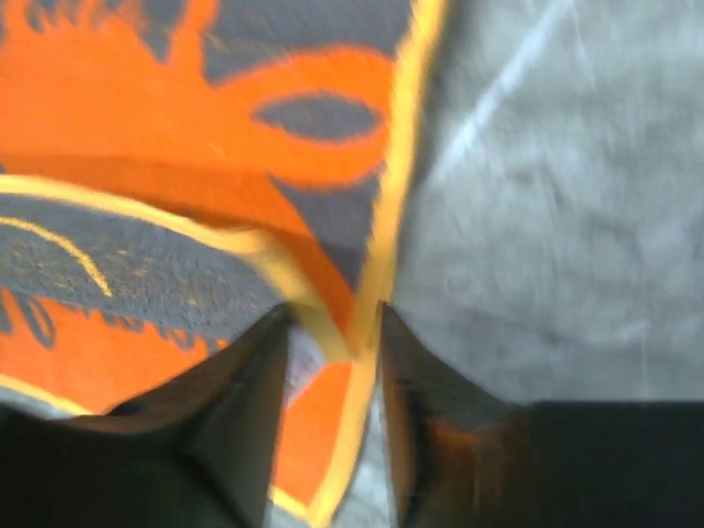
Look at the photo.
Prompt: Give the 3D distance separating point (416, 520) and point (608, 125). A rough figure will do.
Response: 14 centimeters

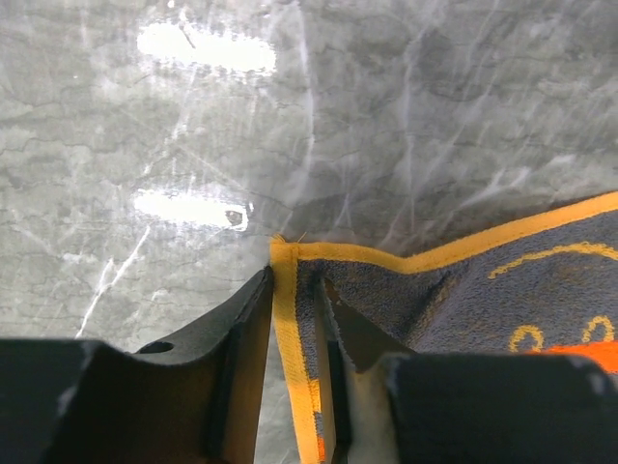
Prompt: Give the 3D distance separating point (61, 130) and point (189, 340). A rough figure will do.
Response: 10 centimeters

